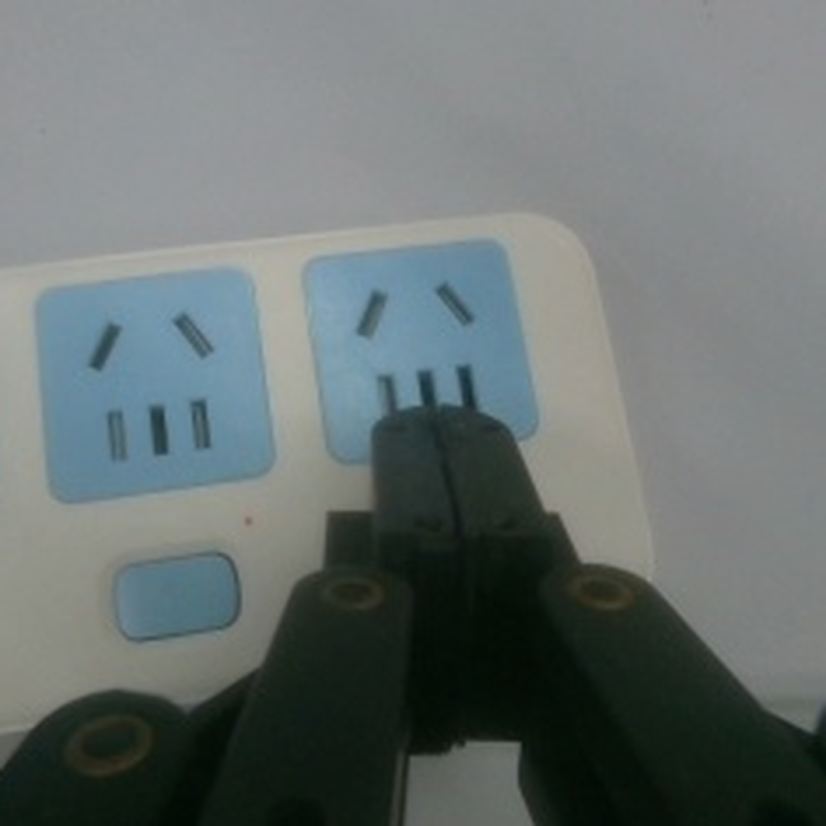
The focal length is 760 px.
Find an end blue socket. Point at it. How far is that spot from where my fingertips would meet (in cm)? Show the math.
Where the fingertips would meet: pixel (426, 464), depth ≈ 11.2 cm
End blue socket: pixel (421, 351), depth ≈ 12.2 cm
Ahead = object depth − fingertip depth = 12.2 − 11.2 = 1.0 cm
Right of the fingertips ≈ 0.0 cm
Down from the fingertips ≈ -1.7 cm
Total distance = √(ahead² + right² + down²) = √(1.0² + 0.0² + (-1.7)²) = 2.0 cm
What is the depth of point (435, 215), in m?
0.160
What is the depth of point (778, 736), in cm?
5.3
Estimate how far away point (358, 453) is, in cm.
11.8
